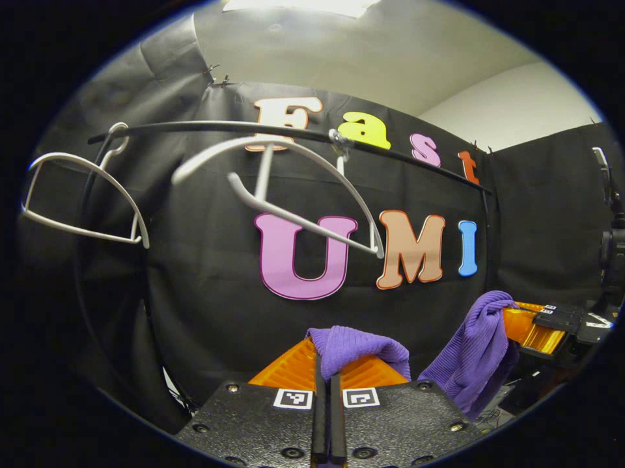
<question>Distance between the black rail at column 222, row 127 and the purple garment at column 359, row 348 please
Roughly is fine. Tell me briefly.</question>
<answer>12 in</answer>
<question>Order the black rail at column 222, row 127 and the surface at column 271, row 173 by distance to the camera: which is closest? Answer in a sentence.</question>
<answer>It looks like the black rail at column 222, row 127 is nearer.</answer>
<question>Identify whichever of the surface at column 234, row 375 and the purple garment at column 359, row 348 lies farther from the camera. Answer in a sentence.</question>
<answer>That would be the surface at column 234, row 375.</answer>
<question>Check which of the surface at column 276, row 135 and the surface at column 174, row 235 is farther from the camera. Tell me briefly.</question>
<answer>Probably the surface at column 174, row 235.</answer>
